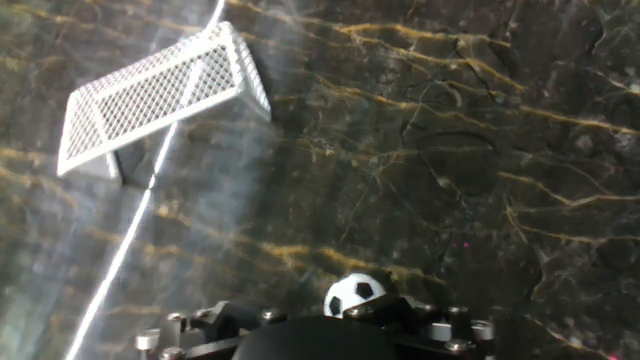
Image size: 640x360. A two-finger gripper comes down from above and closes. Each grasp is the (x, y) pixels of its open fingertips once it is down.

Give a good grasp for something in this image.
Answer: [[161, 53], [200, 169]]

